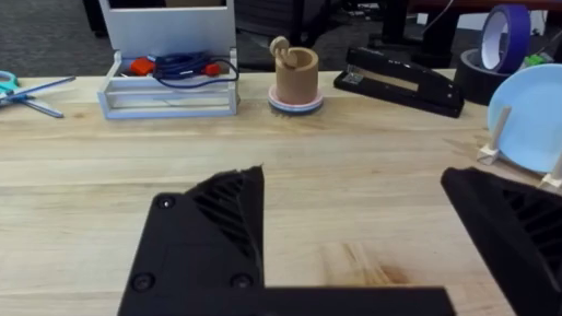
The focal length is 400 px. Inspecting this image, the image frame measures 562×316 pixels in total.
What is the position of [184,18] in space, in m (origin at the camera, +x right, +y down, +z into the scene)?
(-0.136, -0.197, 0.550)

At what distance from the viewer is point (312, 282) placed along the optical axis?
34.4 centimetres

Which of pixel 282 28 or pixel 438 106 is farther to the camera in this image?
pixel 282 28

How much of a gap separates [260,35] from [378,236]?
1728mm

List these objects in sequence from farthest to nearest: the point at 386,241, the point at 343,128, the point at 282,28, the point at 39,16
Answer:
1. the point at 39,16
2. the point at 282,28
3. the point at 343,128
4. the point at 386,241

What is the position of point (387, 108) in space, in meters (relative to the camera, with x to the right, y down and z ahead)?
(0.151, -0.070, 0.570)

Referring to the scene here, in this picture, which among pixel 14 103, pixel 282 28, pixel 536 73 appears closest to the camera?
pixel 536 73

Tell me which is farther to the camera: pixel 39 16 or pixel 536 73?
pixel 39 16

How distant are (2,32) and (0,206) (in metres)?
3.599

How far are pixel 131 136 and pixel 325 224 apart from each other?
11.05 inches

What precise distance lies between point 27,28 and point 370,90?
141.92 inches

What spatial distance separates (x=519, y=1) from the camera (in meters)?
1.331

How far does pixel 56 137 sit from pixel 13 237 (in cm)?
17.2

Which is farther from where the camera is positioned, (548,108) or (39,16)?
(39,16)

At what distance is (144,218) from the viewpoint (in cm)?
39.8

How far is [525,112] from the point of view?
17.31 inches

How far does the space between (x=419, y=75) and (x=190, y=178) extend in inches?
13.48

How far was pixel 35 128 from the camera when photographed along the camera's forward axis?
52.3 centimetres

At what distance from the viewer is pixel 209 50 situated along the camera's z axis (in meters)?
0.597

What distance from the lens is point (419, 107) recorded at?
0.567 meters

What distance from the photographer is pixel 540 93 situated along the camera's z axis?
423 millimetres

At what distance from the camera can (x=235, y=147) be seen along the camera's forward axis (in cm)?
49.6

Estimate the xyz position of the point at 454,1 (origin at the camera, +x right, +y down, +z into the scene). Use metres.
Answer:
(0.577, -0.522, 1.340)
